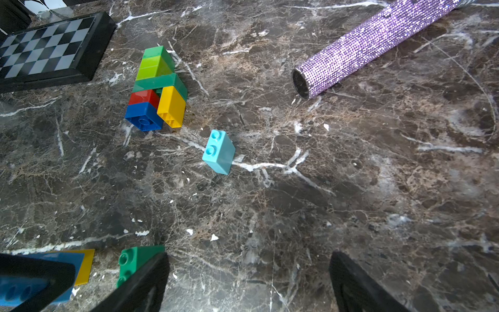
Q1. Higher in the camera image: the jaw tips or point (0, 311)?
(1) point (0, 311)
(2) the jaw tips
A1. (2) the jaw tips

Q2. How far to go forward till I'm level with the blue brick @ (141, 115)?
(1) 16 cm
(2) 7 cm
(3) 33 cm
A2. (1) 16 cm

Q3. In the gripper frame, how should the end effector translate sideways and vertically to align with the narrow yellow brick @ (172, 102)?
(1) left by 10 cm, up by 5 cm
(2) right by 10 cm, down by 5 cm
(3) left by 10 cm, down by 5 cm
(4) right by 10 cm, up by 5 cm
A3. (1) left by 10 cm, up by 5 cm

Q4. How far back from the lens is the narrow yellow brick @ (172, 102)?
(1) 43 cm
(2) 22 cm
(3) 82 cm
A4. (2) 22 cm

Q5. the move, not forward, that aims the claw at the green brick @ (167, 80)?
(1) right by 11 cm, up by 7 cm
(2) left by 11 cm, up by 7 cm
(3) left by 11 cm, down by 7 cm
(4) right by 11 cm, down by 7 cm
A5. (2) left by 11 cm, up by 7 cm

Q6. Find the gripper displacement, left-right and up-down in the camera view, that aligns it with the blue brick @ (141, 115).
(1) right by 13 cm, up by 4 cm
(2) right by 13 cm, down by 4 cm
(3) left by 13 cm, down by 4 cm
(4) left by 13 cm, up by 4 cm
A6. (4) left by 13 cm, up by 4 cm

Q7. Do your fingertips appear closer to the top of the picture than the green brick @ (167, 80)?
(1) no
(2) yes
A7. (1) no

